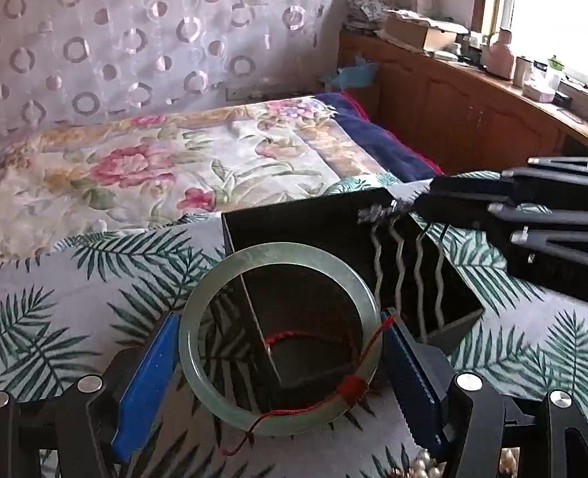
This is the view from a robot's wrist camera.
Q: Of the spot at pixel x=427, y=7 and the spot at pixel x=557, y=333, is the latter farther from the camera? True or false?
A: False
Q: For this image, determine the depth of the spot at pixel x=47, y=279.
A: 0.234 m
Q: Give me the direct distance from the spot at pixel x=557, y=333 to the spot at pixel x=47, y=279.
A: 0.436 m
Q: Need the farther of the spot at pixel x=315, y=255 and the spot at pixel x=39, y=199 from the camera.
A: The spot at pixel x=39, y=199
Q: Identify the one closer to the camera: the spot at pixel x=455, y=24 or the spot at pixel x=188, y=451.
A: The spot at pixel x=188, y=451
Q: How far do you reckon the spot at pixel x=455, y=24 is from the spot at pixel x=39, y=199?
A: 1.969 m
